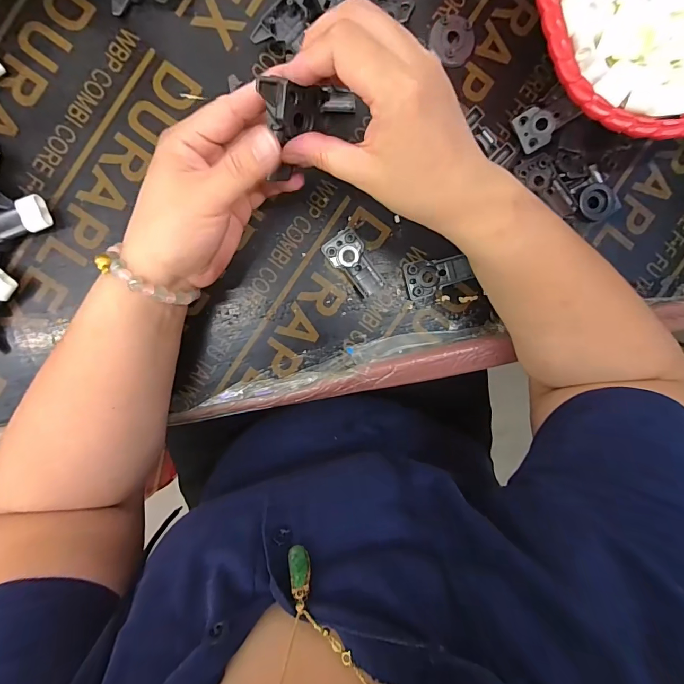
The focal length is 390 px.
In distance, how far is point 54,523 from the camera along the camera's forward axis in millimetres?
284

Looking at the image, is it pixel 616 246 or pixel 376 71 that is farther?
pixel 616 246

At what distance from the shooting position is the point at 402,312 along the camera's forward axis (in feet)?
1.198

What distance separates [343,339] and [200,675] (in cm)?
24.8

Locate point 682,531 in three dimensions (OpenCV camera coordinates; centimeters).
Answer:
(17.3, 9.6, 20.0)

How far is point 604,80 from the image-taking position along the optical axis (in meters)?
0.294

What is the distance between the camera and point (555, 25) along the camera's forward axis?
275 millimetres

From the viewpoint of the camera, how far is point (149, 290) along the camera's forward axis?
0.826 feet

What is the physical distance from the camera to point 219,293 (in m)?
0.349

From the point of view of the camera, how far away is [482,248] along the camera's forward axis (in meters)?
0.262

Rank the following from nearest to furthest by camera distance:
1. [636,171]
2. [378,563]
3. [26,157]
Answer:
1. [378,563]
2. [26,157]
3. [636,171]

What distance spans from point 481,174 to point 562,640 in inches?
9.36

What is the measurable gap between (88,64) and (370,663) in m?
0.456

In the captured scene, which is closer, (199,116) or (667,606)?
(667,606)

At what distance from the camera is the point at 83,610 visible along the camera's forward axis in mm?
235

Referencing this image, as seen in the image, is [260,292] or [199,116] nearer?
[199,116]

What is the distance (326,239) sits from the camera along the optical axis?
1.151ft

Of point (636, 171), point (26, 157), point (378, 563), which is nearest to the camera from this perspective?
point (378, 563)

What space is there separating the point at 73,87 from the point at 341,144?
0.251 meters

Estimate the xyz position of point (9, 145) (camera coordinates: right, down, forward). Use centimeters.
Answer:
(-27.1, -16.0, 32.1)

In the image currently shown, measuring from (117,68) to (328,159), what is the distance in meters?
0.224

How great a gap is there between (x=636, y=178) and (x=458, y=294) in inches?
7.78

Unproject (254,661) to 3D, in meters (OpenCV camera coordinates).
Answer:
(-0.043, 0.157, 0.194)
